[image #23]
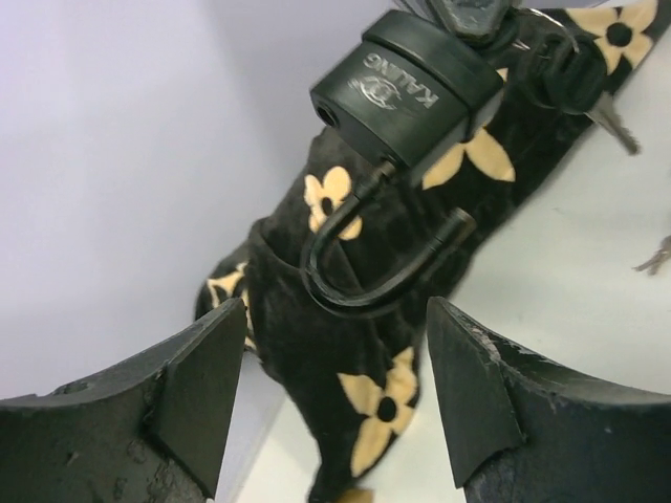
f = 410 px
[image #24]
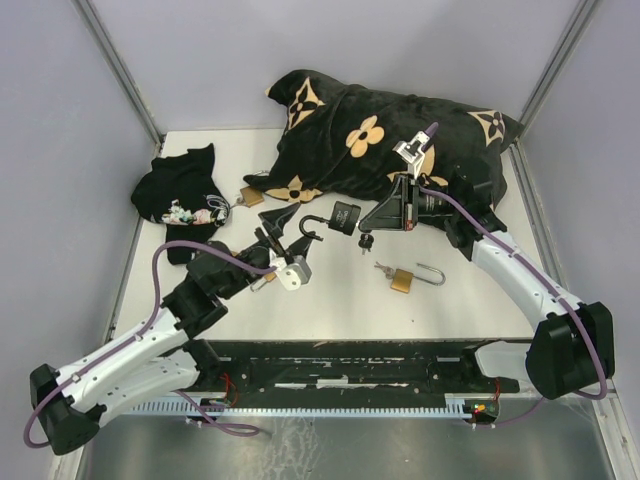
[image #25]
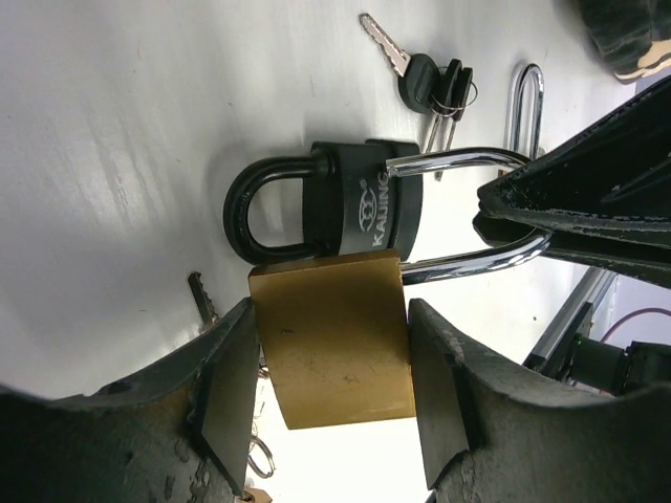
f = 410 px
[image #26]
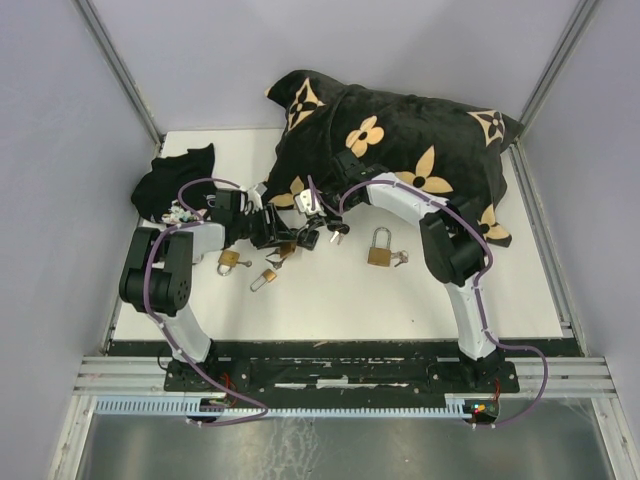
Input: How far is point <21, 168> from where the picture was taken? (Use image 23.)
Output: 21.6 in.
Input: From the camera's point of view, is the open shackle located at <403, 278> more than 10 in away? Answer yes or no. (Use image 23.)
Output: No.
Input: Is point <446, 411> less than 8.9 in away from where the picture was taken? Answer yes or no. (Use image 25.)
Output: Yes.
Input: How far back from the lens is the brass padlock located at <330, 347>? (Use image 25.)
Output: 5.4 in.
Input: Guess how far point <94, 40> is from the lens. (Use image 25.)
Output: 4.2 in.
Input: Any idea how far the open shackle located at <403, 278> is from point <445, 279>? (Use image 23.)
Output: 16.0 in.
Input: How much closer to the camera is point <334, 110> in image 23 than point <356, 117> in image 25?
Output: 1.4 in.
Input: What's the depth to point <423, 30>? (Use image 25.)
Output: 8.1 in.
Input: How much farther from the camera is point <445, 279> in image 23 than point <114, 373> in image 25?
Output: 15.4 in.
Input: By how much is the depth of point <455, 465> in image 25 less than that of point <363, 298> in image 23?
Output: 1.7 in.
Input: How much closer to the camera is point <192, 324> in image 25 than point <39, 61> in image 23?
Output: 16.1 in.
